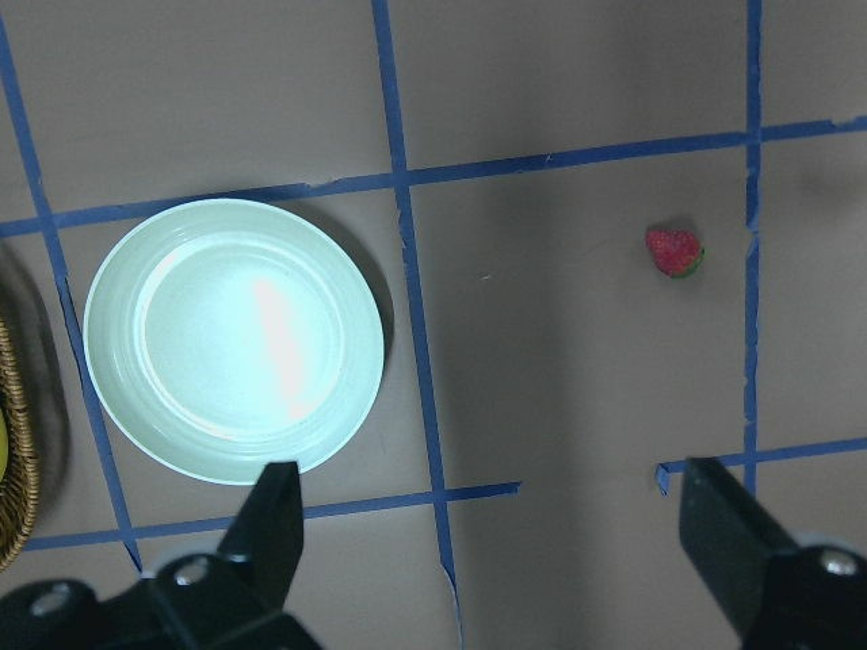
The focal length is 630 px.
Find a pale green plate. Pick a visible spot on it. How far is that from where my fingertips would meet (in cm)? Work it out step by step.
Where the fingertips would meet: pixel (489, 476), depth ≈ 15.9 cm
Pale green plate: pixel (233, 325), depth ≈ 43.8 cm
Ahead = object depth - fingertip depth = 43.8 - 15.9 = 27.9 cm
Right of the fingertips ≈ -15.7 cm
Down from the fingertips ≈ -3.6 cm
Straight-line distance = √(ahead² + right² + down²) = √(27.9² + (-15.7)² + (-3.6)²) = 32.2 cm
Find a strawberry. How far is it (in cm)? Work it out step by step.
Pixel: (675, 249)
Edge pixels: (652, 253), (703, 253)
Size in pixels = 703 - 652 = 51 px
Physical size ≈ 3.2 cm
Distance from the camera = focal length × physical size / size in pixels = 630 × 3.2 / 51 = 39.5 cm
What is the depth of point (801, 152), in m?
0.430
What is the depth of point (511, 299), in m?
0.447
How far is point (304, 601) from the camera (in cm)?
50.0
